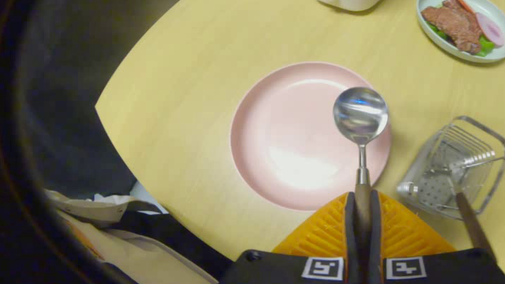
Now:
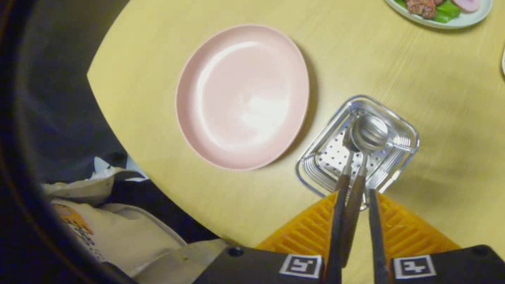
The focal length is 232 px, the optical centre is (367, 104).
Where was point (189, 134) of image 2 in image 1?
[246, 174]
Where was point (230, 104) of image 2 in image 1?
[295, 141]
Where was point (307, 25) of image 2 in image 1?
[366, 63]
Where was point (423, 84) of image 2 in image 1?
[478, 112]
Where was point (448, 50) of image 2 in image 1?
[490, 81]
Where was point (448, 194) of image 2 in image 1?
out of view
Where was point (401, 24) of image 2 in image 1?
[448, 61]
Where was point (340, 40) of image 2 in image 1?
[400, 77]
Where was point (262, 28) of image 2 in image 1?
[328, 64]
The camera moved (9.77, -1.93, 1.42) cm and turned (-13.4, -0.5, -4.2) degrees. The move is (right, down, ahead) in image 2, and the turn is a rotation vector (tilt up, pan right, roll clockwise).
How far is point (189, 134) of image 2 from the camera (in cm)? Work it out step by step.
In image 1: (246, 174)
Lens distortion: too large to triangulate
Estimated depth ≈ 25.7 cm
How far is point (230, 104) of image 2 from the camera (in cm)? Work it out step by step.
In image 1: (295, 141)
Lens distortion: too large to triangulate
Estimated depth ≈ 28.6 cm
